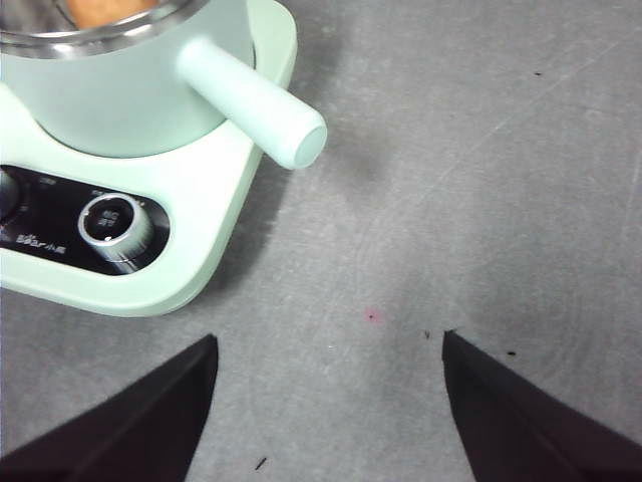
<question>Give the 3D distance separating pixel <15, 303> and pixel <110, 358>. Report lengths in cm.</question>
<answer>7.9</answer>
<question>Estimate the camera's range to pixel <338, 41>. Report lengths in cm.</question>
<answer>41.1</answer>
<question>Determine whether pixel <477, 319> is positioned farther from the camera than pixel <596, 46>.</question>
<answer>Nope.</answer>
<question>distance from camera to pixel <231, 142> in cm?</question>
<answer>29.1</answer>
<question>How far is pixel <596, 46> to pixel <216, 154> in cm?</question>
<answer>35.8</answer>
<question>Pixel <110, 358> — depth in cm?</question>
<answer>28.6</answer>
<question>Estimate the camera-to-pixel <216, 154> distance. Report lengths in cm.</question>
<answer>28.6</answer>
